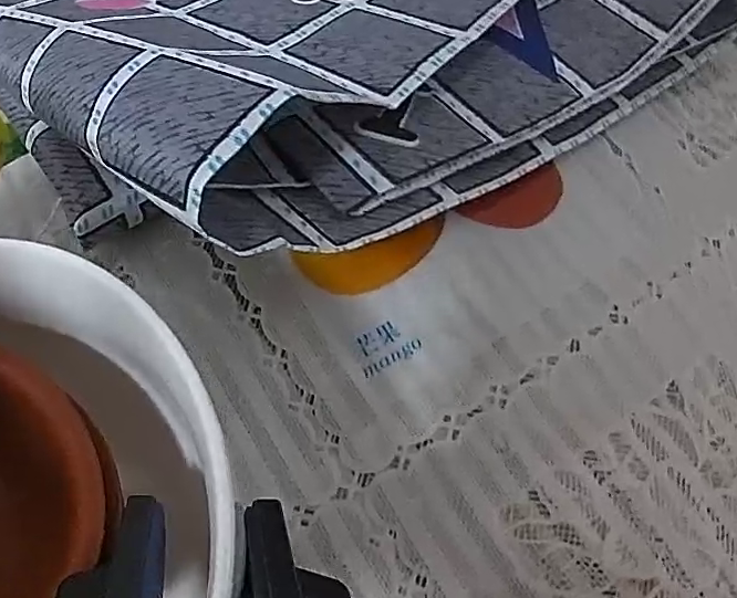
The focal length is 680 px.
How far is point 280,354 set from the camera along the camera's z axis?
0.560 ft

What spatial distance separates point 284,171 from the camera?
171 millimetres

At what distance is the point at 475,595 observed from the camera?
0.447ft

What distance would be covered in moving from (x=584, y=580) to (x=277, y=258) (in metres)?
0.114

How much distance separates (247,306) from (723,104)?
0.592 ft

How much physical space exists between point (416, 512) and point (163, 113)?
0.339ft

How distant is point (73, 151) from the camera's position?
0.597 ft

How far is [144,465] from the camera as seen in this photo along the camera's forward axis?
128 millimetres

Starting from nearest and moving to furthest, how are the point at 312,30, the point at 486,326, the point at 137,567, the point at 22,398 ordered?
the point at 137,567, the point at 22,398, the point at 486,326, the point at 312,30

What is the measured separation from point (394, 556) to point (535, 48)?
0.156 m

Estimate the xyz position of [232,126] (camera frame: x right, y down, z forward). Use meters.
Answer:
(-0.026, -0.034, 0.131)

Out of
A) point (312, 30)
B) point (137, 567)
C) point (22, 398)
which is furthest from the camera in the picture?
point (312, 30)

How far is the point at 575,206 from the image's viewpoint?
0.629ft

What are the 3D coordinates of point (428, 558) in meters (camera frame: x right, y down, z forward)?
(0.015, 0.056, 0.142)

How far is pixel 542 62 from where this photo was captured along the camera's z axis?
7.91 inches

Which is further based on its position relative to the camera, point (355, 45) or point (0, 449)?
point (355, 45)

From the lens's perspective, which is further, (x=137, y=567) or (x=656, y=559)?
(x=656, y=559)

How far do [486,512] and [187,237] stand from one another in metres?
0.110

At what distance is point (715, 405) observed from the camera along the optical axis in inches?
6.11

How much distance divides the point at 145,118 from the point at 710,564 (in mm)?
160

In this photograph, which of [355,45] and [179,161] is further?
[355,45]

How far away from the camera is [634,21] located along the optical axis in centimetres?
20.5

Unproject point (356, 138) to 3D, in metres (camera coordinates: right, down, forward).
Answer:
(-0.002, -0.042, 0.177)
